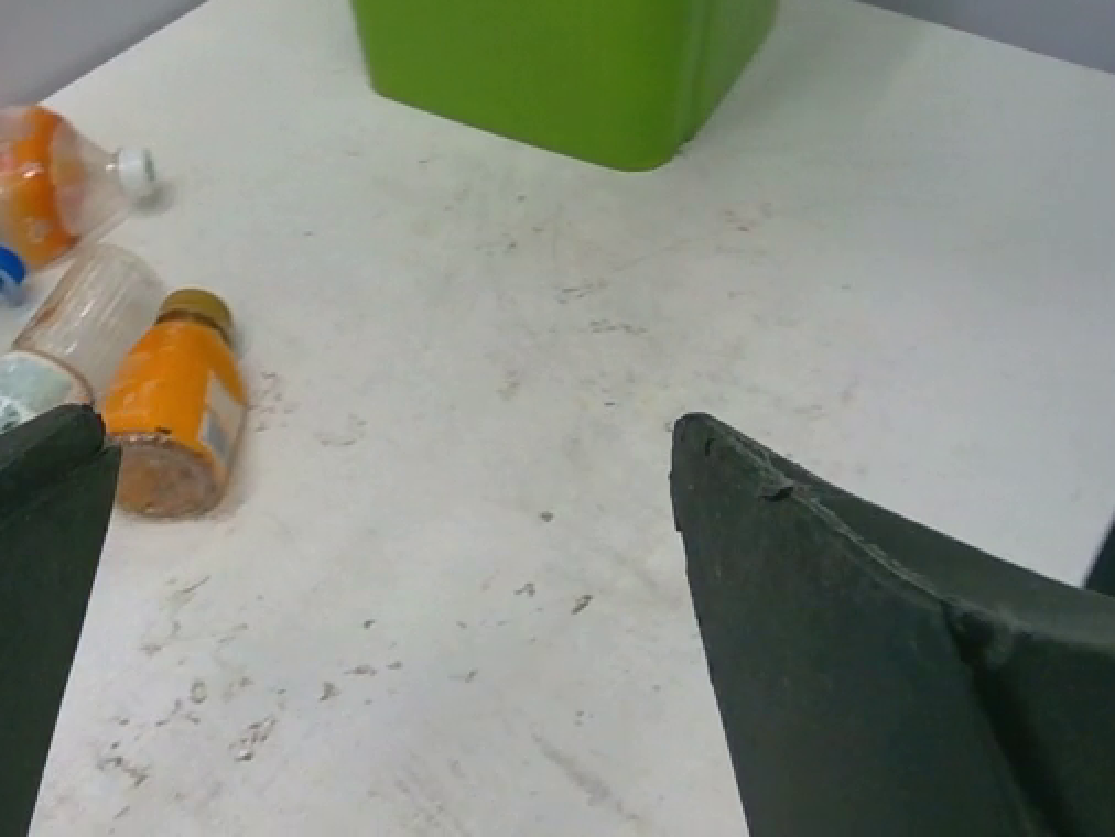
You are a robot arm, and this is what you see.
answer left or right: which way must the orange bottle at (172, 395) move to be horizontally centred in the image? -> Right
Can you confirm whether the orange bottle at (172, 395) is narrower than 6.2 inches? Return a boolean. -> True
